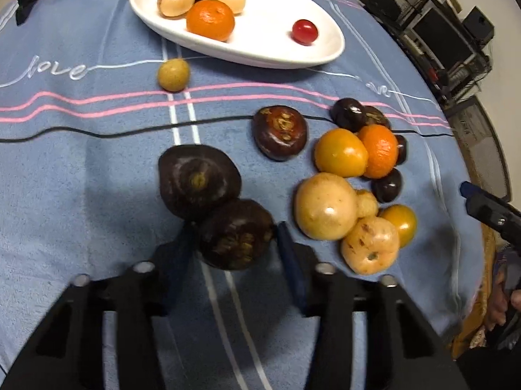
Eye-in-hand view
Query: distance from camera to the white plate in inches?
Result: 8 inches
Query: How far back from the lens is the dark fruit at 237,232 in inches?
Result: 4 inches
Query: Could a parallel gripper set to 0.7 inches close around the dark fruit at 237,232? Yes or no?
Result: No
